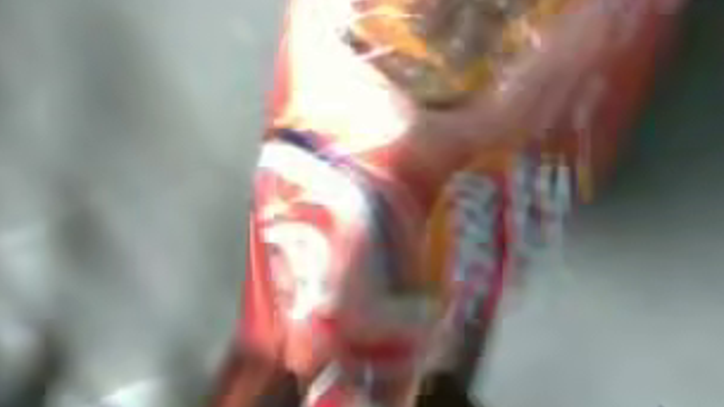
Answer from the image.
What distance separates the packet @ x=470, y=67 from the camera? (Unit: cm) Tell me briefly.
Answer: About 8.8 cm from the camera.
Estimate how far from the lens point x=698, y=208 is. (Unit: cm) Answer in a sentence.
Answer: It's roughly 11.0 cm from the lens.
Is point x=365, y=1 nearer the camera than point x=553, y=358, or is it the reverse? Tell me briefly.
Answer: Point x=365, y=1, it seems.
Between point x=365, y=1 and the packet @ x=470, y=67, what's the distance? (Unit: cm) Tell me briefly.
Answer: Approximately 1.5 cm.
Please determine whether point x=658, y=5 is closer to the camera than point x=5, y=198.
Answer: Yes.
